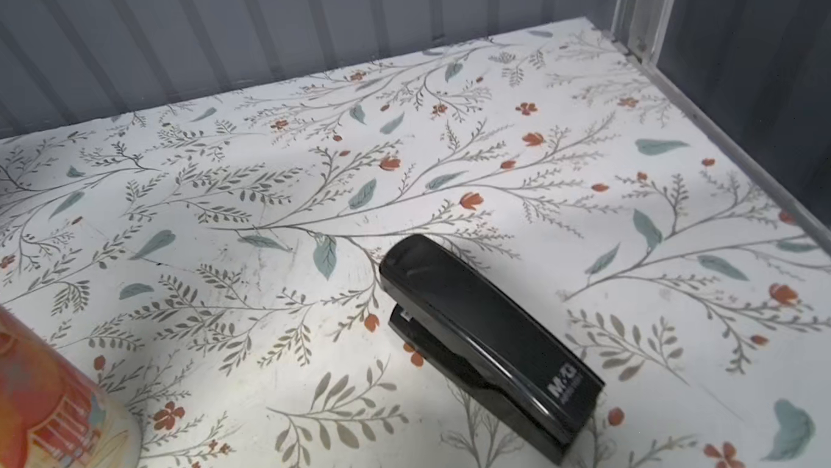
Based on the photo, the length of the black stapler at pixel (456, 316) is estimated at 0.101 metres.
